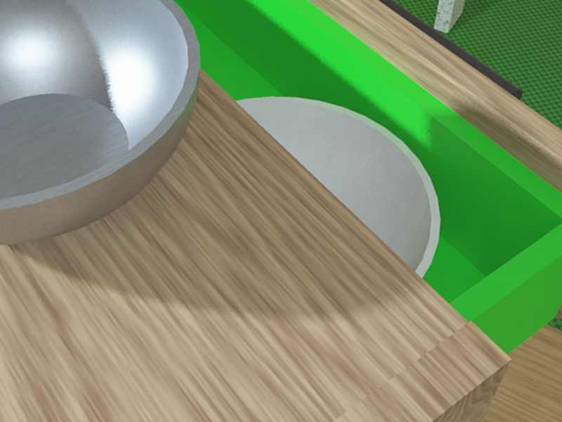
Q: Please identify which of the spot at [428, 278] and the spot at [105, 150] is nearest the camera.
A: The closer one is the spot at [105, 150].
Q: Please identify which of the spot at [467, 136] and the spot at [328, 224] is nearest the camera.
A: The closer one is the spot at [328, 224].
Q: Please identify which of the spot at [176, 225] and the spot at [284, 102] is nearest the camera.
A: The closer one is the spot at [176, 225].
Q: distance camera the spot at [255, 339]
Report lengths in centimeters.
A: It's about 17.9 cm away.
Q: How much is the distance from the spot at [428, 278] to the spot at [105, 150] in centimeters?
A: I get 13.4 cm.
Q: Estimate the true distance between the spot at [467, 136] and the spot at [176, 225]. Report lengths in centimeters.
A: Just about 11.3 cm.
